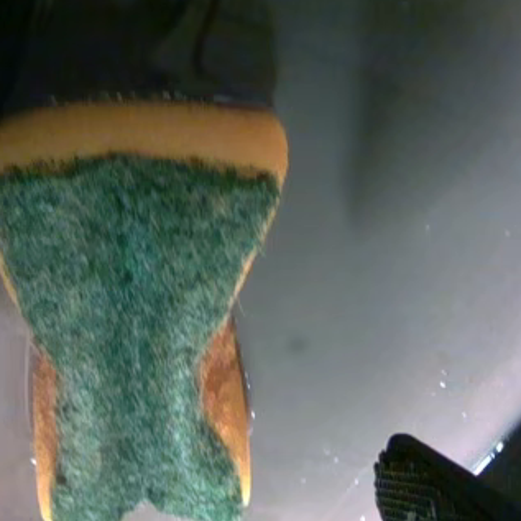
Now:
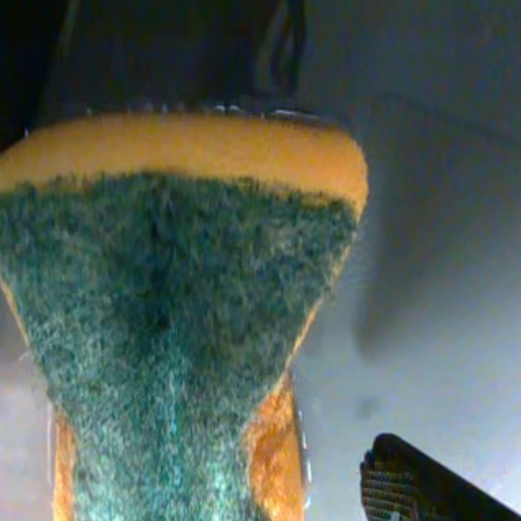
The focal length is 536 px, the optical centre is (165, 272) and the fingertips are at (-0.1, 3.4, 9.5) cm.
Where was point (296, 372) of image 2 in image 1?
[237, 312]
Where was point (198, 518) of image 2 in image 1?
[161, 440]
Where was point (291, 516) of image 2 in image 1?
[238, 436]
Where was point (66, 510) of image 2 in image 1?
[48, 443]
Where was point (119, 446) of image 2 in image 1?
[96, 380]
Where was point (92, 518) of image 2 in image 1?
[74, 444]
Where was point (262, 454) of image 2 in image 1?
[212, 384]
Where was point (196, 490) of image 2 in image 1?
[159, 414]
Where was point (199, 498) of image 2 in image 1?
[162, 421]
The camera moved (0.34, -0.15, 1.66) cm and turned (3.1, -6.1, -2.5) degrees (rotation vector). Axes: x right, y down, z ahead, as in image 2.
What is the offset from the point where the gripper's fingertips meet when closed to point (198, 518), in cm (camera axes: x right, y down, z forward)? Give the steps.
Same point in image 1: (161, 440)
Lens distortion: small
Corrected for the turn = (161, 440) rotated by (-3.1, 6.1, 2.5) degrees = (211, 474)
Parallax in y = 474 - 518 = -44 px
Pixels from centre = 474 - 272 = 202 px
Depth = (focal length · move down - pixels from centre · move ahead) / parallax = (536 · (-0.15) - 202 · 1.66) / (-44) = (-80.4 - 335.32) / (-44) = -415.72 / (-44) = 9.4 cm
Right of the camera = (x - centre x) · depth / focal length = (198 - 165) · 9.4 / 536 = 0.6 cm
Down from the camera = (y - centre y) · depth / focal length = (518 - 272) · 9.4 / 536 = 4.3 cm
From the fingertips = (right, down, depth) - fingertips = (0.6, 4.3, 9.4) - (-0.1, 3.4, 9.5) = (0.7, 0.9, -0.1) cm
If I closed now, would that point be between the fingertips? yes
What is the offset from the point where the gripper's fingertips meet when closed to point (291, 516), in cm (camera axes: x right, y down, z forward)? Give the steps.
Same point in image 1: (238, 436)
Lens distortion: small
Corrected for the turn = (238, 436) rotated by (-3.1, 6.1, 2.5) degrees = (291, 476)
Parallax in y = 476 - 516 = -40 px
Pixels from centre = 476 - 272 = 204 px
Depth = (focal length · move down - pixels from centre · move ahead) / parallax = (536 · (-0.15) - 204 · 1.66) / (-40) = (-80.4 - 338.64) / (-40) = -419.04 / (-40) = 10.5 cm
Right of the camera = (x - centre x) · depth / focal length = (291 - 165) · 10.5 / 536 = 2.5 cm
Down from the camera = (y - centre y) · depth / focal length = (516 - 272) · 10.5 / 536 = 4.8 cm
From the fingertips = (right, down, depth) - fingertips = (2.5, 4.8, 10.5) - (-0.1, 3.4, 9.5) = (2.6, 1.4, 1.0) cm
If I closed now, would that point be between the fingertips? maybe
